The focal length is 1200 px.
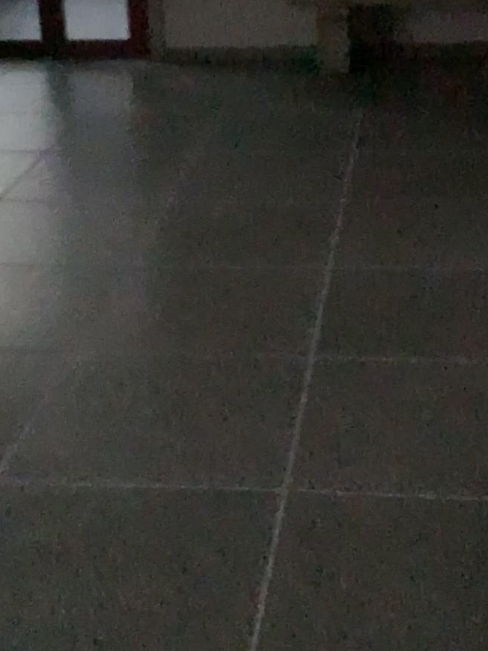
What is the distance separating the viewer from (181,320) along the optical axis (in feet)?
11.8

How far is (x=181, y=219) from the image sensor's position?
14.4 ft

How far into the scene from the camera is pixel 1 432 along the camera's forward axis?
304cm

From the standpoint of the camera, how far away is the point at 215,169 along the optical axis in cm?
492

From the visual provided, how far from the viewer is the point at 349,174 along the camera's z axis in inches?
188

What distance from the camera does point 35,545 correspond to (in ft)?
8.49

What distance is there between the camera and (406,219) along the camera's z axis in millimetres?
4284

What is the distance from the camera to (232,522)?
2.63 meters

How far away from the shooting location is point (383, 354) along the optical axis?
10.9 ft

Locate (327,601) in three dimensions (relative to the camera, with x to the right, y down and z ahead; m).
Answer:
(0.16, 0.53, 2.37)
